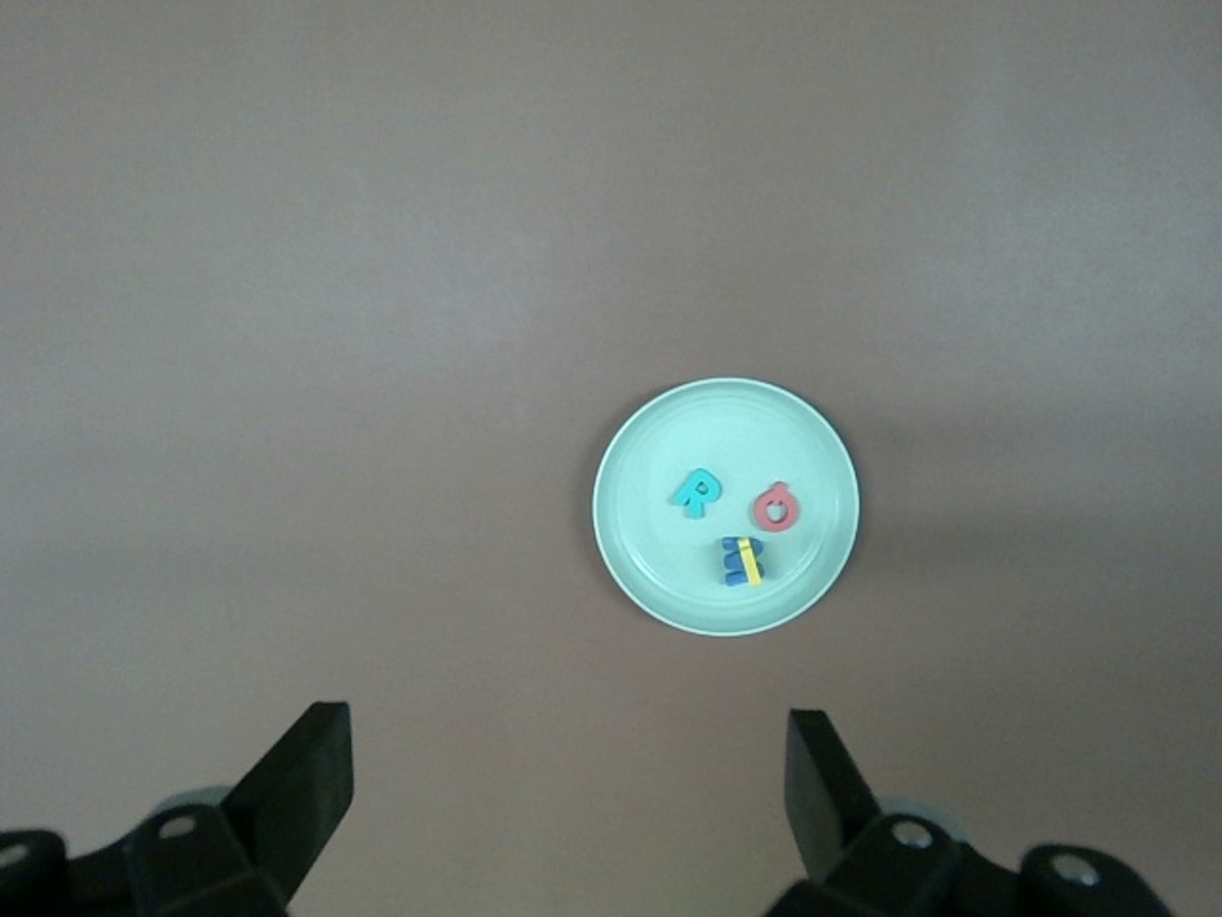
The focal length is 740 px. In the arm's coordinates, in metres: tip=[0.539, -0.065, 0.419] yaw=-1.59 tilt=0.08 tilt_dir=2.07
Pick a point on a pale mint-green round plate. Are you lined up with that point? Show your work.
Pale mint-green round plate: at (753, 434)
Where the gripper would land: (640, 478)
Error right in the image ≈ 0.087 m
Error up in the image ≈ 0.034 m
Image right, in the arm's axes = (cos(yaw), sin(yaw)) = (cos(-1.59), sin(-1.59)) = (-0.019, -1.000)
Image up, in the arm's axes = (-sin(yaw), cos(yaw)) = (1.000, -0.019)
Move = error right × image right + error up × image up = 0.087 × (-0.019, -1.000) + 0.034 × (1.000, -0.019) = (0.032, -0.088) m
New position = tip + move = (0.539, -0.065) + (0.032, -0.088) = (0.571, -0.153) m
Length of the move = √(0.032² + (-0.088)²) = 0.094 m
Lined up (within 0.02 m)? 0.094 ≥ 0.02, so no
